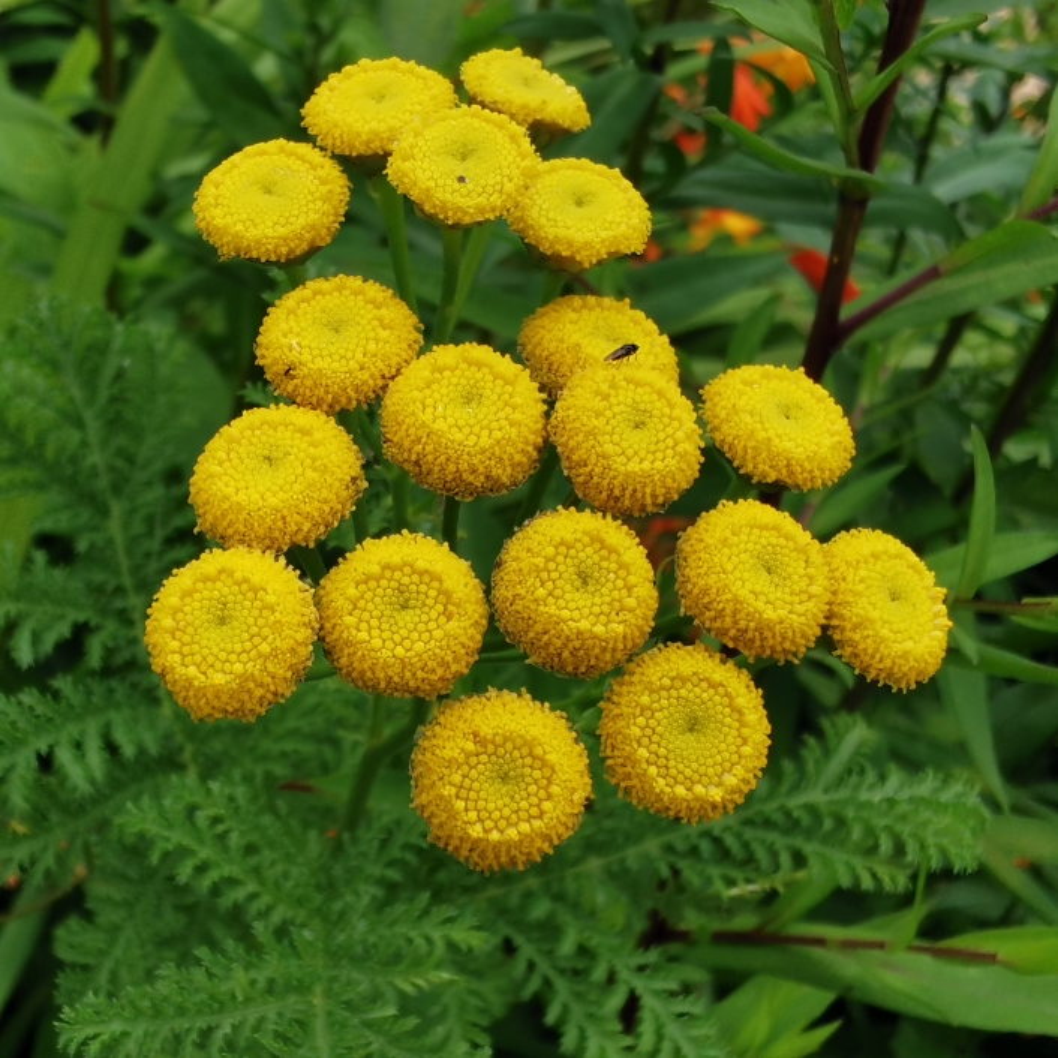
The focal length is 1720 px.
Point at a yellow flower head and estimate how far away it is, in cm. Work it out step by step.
Position in the image: (499, 780)
Edge pixels: (444, 705), (552, 850)
Apparent size = sqrt((552 - 444)^2 + (850 - 705)^2) = 181 px
Real size: about 1.0 cm
Distance from the camera = focal length * real size / apparent size = 1720 * 1.0 / 181 = 9.5 cm
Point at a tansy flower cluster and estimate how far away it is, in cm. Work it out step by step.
Position in the image: (493, 451)
Edge pixels: (260, 146), (733, 805)
Apparent size = sqrt((733 - 260)^2 + (805 - 146)^2) = 811 px
Real size: about 4.8 cm
Distance from the camera = focal length * real size / apparent size = 1720 * 4.8 / 811 = 10.2 cm
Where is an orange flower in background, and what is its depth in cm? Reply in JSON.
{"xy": [723, 225], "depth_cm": 20.8}
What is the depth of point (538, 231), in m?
0.108
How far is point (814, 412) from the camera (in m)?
0.107
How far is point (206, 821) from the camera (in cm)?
10.6
